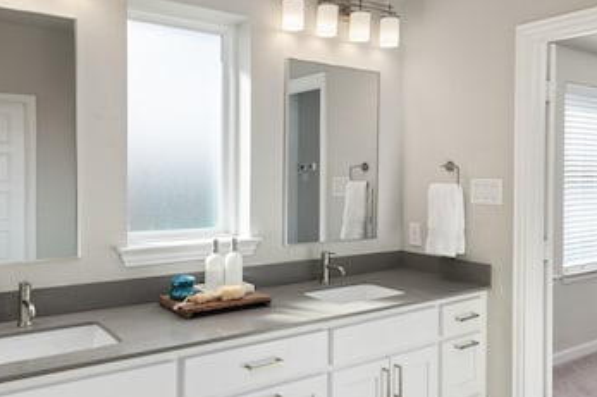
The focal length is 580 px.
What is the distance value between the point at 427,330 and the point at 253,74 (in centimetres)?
137

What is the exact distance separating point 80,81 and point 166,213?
2.10ft

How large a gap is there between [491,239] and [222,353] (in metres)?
1.52

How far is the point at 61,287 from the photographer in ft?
6.75

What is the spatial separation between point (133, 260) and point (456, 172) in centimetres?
164

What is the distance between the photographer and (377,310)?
225cm

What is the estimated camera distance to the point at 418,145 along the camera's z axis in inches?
124

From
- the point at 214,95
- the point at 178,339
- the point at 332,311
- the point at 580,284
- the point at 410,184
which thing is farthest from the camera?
the point at 580,284

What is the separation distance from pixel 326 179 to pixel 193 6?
1.03m

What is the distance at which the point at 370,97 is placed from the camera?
10.2ft

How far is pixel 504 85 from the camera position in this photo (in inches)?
107

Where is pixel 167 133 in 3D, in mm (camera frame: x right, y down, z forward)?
(-564, -278, 2462)

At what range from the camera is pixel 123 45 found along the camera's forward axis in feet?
7.29

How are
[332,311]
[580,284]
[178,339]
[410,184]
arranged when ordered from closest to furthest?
[178,339] < [332,311] < [410,184] < [580,284]

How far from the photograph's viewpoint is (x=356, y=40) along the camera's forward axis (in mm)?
2913

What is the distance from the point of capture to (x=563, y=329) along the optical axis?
14.4ft

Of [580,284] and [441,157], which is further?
[580,284]

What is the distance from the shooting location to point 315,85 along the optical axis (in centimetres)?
285

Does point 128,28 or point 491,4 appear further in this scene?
point 491,4

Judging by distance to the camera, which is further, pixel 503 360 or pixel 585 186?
pixel 585 186

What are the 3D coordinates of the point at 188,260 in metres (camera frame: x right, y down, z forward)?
(-0.47, 0.26, 2.40)

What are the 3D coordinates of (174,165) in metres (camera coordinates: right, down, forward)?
(-0.54, -0.14, 2.48)

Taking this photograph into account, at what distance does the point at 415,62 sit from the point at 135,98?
1.55 metres
